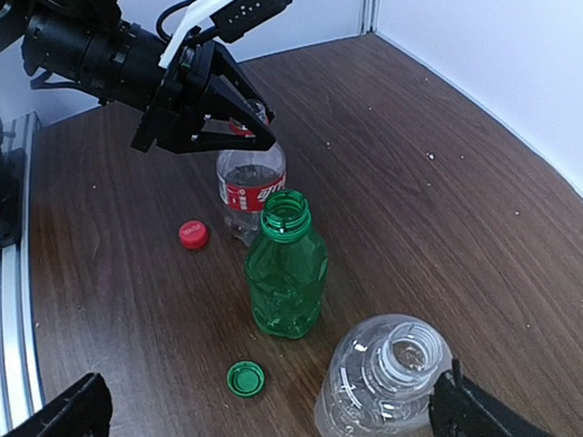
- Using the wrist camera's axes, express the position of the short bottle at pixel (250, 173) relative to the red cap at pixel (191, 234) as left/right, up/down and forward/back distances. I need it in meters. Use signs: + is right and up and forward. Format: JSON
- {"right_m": 0.065, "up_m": 0.058, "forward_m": -0.078}
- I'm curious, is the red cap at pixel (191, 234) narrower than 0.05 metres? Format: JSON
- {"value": true}
